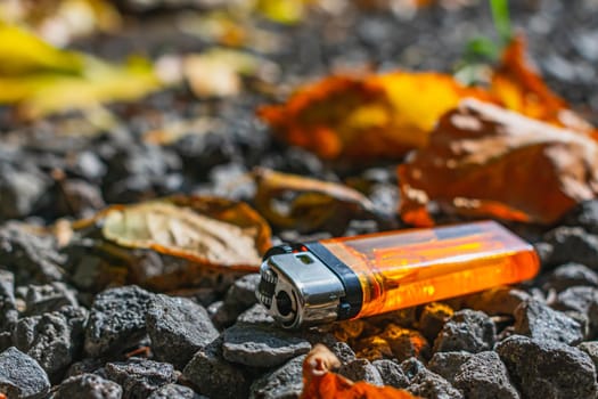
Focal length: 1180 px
| the orange lighter aperture needed | 0.020 meters |
| the gray stone at <261, 344> or the fallen leaf at <366, 113> in front | the gray stone |
| est. length of the gray stone at <261, 344> | 0.021 meters |
| true length of the orange lighter | 0.074 meters |
| measured depth of the orange lighter | 0.309 meters |
